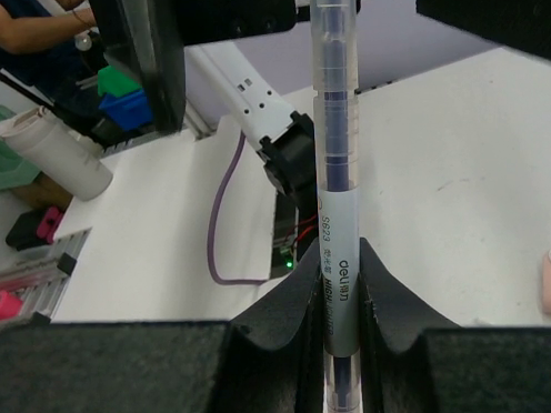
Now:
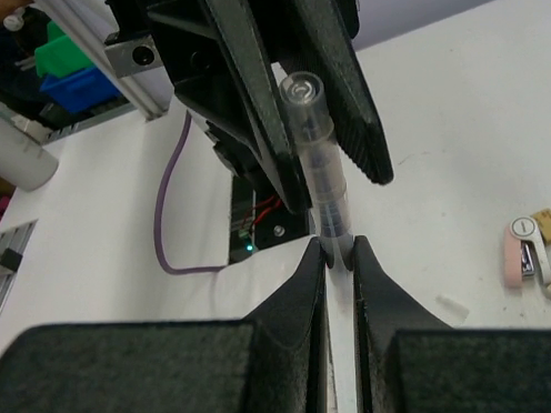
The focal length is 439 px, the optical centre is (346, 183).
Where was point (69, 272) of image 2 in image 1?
[119, 278]
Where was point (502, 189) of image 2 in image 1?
[541, 217]
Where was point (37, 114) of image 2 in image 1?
[89, 131]
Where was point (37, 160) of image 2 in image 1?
[95, 172]
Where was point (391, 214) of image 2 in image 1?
[430, 237]
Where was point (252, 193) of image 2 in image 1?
[295, 211]
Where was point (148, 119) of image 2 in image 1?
[197, 138]
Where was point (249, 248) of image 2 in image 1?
[289, 264]
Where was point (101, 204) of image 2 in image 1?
[151, 216]
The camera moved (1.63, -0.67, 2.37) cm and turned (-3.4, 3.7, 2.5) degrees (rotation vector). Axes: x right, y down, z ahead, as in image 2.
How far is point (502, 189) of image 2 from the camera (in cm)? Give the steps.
In image 1: (541, 217)
Lens distortion: small
Without the rotation = (541, 217) rotated by (3.4, -3.7, -2.5) degrees = (508, 183)
Parallax in x = 508 - 502 = 6 px, too small to triangulate
Depth by eye: about 48.2 cm
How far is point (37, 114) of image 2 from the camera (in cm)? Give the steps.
In image 1: (89, 131)
Lens distortion: small
Without the rotation = (89, 131) rotated by (3.4, -3.7, -2.5) degrees = (44, 114)
Parallax in x = 44 - 37 = 7 px, too small to triangulate
Depth by eye: about 165.9 cm
